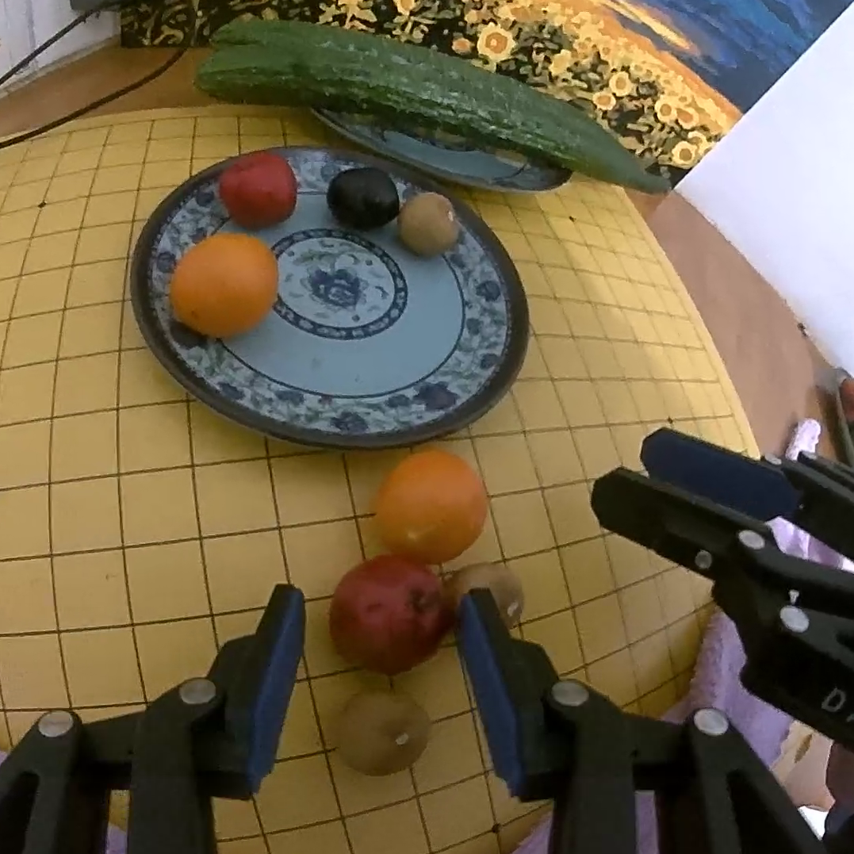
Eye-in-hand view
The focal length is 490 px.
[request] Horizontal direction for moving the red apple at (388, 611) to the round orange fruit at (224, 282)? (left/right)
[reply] Left.
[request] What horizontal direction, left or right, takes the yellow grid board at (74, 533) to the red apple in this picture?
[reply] Right.
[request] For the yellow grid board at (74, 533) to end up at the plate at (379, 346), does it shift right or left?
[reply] Right.
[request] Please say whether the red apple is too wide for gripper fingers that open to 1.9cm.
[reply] Yes.
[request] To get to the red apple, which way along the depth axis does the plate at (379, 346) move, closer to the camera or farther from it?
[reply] Closer.
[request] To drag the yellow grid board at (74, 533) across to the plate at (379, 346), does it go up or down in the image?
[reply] Up.
